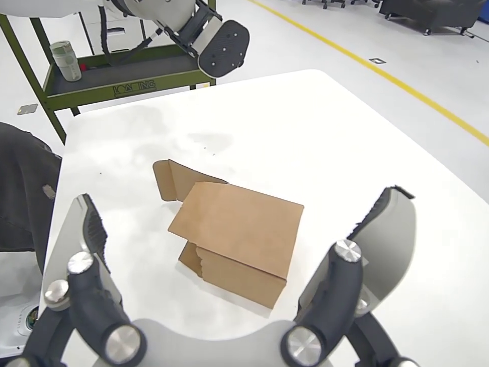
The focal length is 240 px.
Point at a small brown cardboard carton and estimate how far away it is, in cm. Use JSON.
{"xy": [240, 234], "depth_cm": 22.2}
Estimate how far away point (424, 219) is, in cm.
30.8
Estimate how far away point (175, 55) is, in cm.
111.5
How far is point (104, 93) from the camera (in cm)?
86.3
